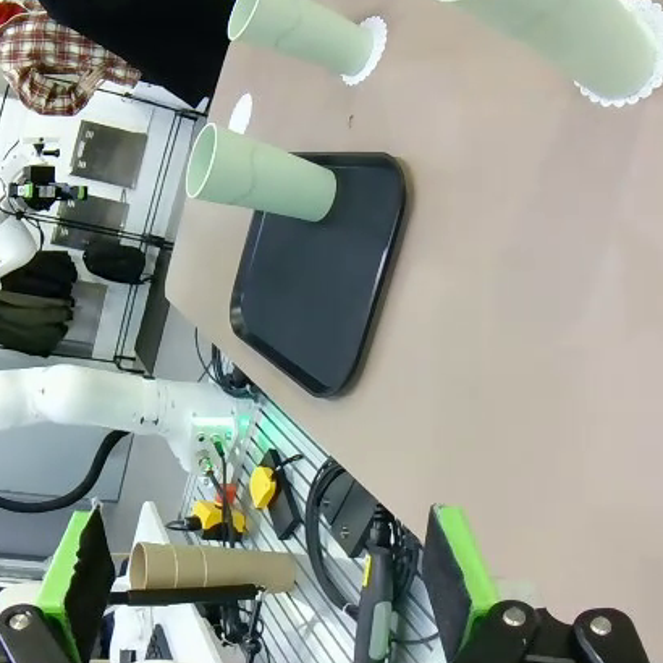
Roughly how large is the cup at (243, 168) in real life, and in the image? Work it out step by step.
Physical size ≈ 17.3 cm
Edges: (190, 157), (335, 189)
Apparent size = √((335 - 190)² + (189 - 157)²) = 148 px
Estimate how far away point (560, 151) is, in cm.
37.4
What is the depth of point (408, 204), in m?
0.53
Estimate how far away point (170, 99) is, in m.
4.18
